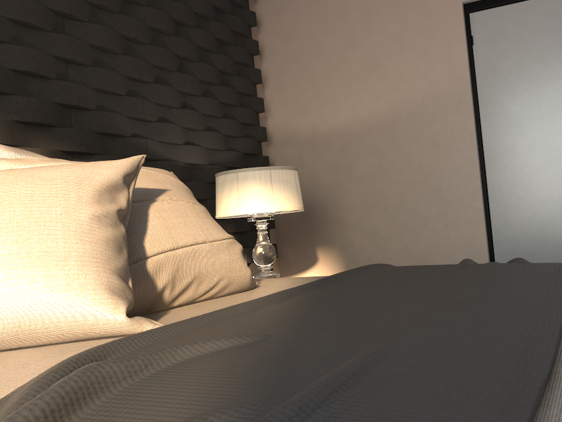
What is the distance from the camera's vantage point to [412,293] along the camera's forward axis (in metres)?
1.16

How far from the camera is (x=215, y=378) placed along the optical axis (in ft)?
2.27

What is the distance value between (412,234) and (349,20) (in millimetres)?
1492

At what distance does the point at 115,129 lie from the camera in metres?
2.80

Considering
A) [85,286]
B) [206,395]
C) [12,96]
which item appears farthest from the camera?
[12,96]

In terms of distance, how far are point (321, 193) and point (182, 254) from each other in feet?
8.57

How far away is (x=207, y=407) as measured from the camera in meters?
0.61

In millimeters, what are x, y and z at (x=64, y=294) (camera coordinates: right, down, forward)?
(-373, 144, 1079)

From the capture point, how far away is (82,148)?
2.63m

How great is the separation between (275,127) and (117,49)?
1.51 meters

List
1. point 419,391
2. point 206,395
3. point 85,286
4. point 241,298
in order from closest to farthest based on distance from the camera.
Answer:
point 419,391, point 206,395, point 85,286, point 241,298

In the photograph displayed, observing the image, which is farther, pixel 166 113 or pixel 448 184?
pixel 448 184

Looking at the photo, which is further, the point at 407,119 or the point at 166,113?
the point at 407,119

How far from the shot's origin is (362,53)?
3842 mm

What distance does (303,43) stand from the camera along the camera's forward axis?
4.06 m

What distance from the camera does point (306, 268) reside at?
4.08m

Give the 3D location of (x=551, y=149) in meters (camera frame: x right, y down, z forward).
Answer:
(1.61, -0.37, 3.31)

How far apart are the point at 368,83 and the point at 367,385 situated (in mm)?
3414

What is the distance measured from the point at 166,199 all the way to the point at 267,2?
9.93 feet

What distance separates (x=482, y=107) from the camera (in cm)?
351

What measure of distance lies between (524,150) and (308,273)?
1.66 meters

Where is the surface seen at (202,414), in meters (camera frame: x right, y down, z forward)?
(-0.08, 0.20, 0.59)

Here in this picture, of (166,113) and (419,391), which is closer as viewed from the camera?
(419,391)
